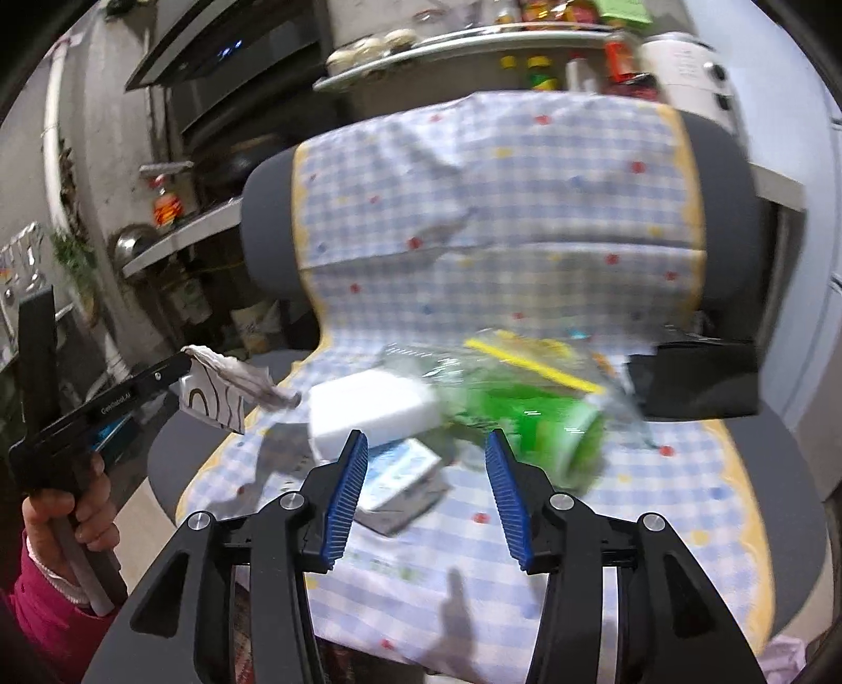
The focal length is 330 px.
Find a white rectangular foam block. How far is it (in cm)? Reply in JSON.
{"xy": [369, 411], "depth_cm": 23.5}
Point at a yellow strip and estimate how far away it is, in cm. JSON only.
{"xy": [527, 363], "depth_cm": 23.0}
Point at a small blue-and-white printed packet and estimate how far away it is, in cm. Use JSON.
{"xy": [400, 474], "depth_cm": 22.6}
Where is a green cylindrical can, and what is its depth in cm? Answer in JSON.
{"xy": [532, 421], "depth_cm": 22.5}
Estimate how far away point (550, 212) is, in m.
0.328
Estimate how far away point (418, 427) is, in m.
0.251
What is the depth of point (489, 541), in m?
0.207
